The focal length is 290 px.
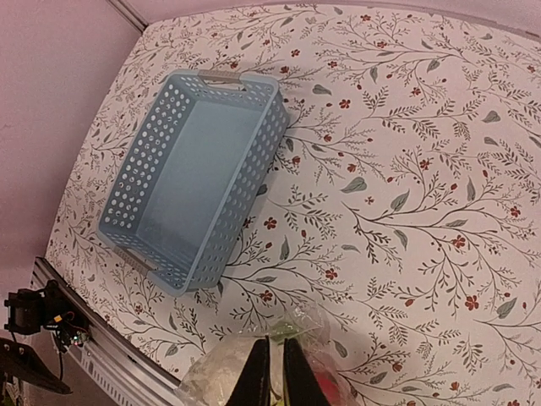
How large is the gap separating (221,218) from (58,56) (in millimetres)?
644

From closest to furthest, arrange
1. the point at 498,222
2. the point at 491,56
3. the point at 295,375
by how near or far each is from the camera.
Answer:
the point at 295,375, the point at 498,222, the point at 491,56

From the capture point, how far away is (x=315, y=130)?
1.302 ft

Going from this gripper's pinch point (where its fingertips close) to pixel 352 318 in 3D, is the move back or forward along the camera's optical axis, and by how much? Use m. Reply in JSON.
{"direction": "forward", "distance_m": 0.222}

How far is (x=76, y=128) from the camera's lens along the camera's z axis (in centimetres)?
63.7

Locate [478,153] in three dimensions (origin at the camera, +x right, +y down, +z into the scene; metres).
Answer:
(0.269, -0.062, 0.306)

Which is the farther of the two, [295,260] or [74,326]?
[74,326]

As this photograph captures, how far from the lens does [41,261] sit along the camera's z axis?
1.894 feet

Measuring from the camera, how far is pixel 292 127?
0.412 m

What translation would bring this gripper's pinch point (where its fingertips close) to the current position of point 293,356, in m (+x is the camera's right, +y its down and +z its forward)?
(0.005, -0.006, -0.016)

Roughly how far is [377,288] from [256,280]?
15.5cm

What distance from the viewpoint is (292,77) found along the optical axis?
43.7 cm

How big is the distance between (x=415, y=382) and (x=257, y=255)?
0.263m

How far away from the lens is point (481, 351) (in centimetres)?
24.6

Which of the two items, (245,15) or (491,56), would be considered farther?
(245,15)

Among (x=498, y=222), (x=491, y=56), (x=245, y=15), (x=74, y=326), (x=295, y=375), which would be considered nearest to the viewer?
(x=295, y=375)

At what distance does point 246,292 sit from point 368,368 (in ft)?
0.609

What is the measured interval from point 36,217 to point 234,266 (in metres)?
0.594

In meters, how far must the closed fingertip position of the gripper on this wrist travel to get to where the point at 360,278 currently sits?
0.258

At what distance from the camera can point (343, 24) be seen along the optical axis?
0.432m

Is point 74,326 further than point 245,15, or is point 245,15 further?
point 245,15

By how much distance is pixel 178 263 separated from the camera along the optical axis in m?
0.411

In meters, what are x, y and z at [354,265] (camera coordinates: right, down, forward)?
(0.100, 0.077, 0.332)

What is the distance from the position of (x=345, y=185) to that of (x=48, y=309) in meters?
0.602

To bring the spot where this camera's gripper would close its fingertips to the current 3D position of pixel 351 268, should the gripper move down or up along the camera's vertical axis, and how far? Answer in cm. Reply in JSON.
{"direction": "down", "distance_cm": 2.9}

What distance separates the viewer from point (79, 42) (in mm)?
563

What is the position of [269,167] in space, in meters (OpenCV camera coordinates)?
(-0.003, -0.047, 0.407)
